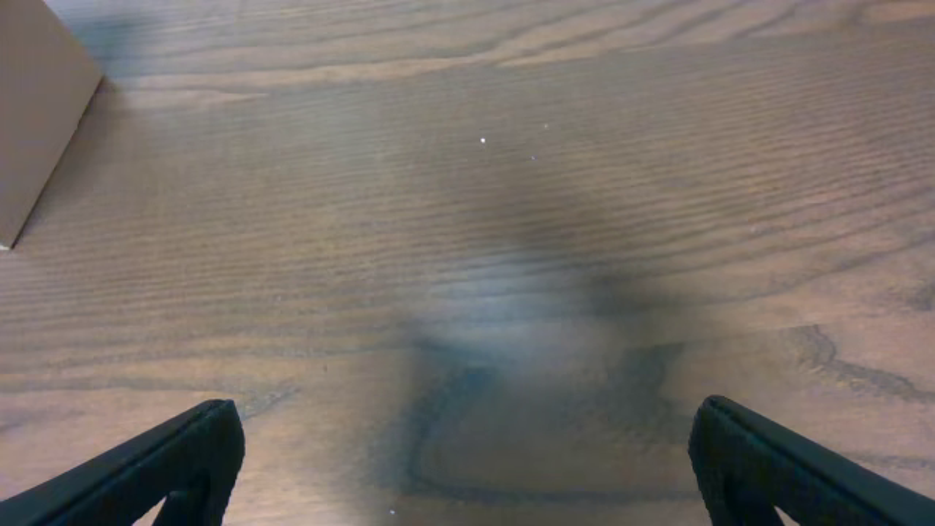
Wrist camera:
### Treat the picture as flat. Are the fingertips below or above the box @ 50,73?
below

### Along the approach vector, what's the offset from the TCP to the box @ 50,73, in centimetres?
20.5 cm

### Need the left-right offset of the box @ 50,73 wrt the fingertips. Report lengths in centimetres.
left by 22.9 cm

